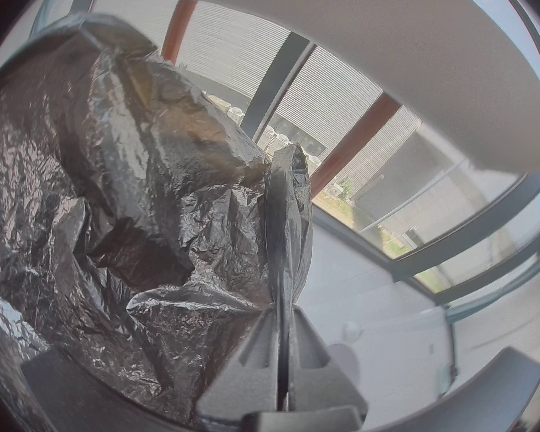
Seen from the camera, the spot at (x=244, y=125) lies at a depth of 54.3 centimetres.
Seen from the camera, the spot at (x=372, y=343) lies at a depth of 68.9 centimetres.
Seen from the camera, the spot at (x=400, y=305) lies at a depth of 102.7 centimetres.
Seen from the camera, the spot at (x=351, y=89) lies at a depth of 49.5 centimetres.
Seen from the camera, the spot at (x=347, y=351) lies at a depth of 59.2 centimetres.
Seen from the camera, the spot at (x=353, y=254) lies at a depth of 100.5 centimetres.
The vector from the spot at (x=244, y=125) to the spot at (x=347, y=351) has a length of 108.3 centimetres.
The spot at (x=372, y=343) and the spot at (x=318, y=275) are 57.6 centimetres apart.
